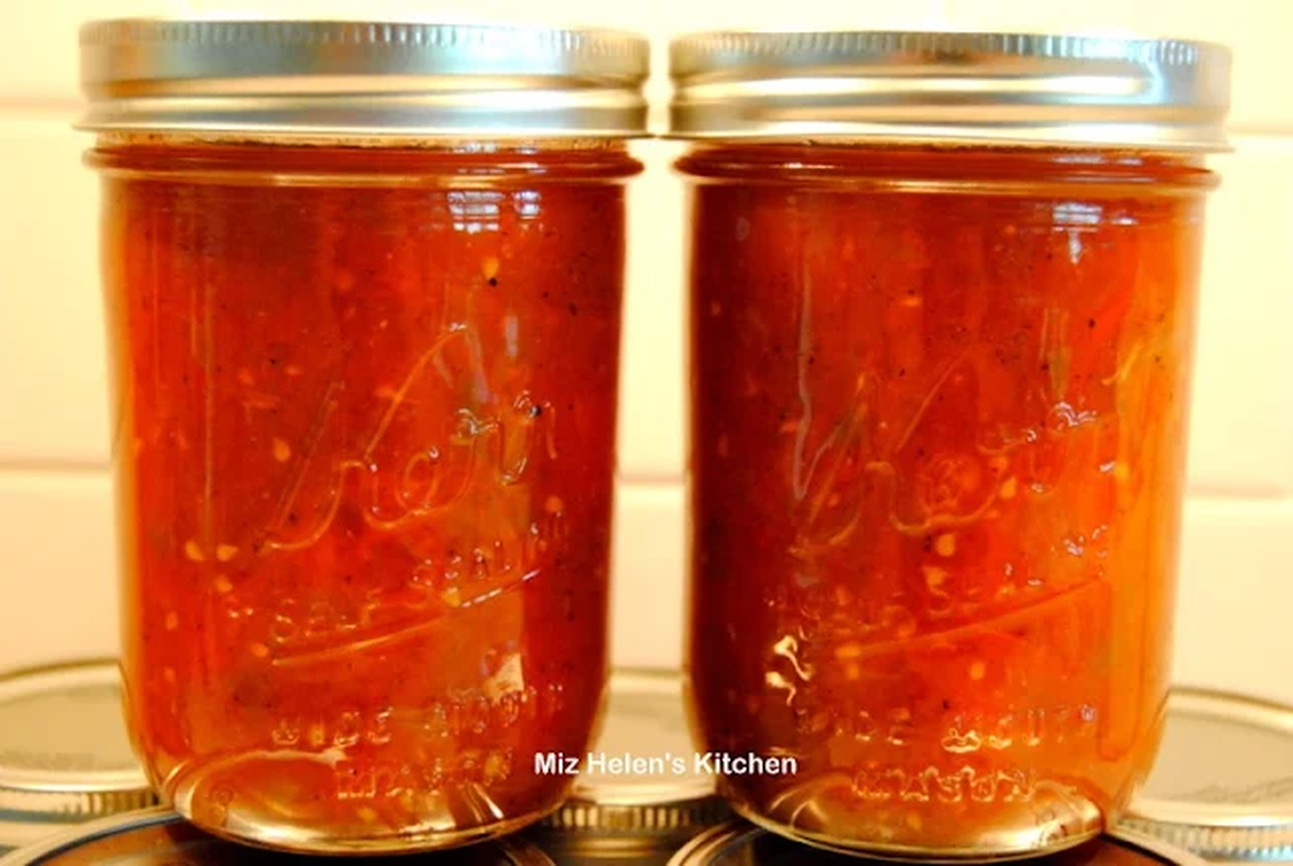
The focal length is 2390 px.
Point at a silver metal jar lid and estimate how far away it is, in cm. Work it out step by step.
Pixel: (363, 79)
Edges: (83, 75), (642, 83)
Apparent span = sqrt((642 - 83)**2 + (83 - 75)**2) = 559 px
True span ~ 8.5 cm
Distance = focal length * true span / apparent span = 2390 * 8.5 / 559 = 36.3 cm
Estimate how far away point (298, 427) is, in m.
0.377
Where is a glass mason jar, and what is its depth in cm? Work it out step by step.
Pixel: (363, 411)
Edges: (363, 29), (363, 848)
Apparent span = 848 - 29 = 819 px
True span ~ 13.1 cm
Distance = focal length * true span / apparent span = 2390 * 13.1 / 819 = 38.2 cm
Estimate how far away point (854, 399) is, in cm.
38.6
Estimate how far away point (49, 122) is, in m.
0.507
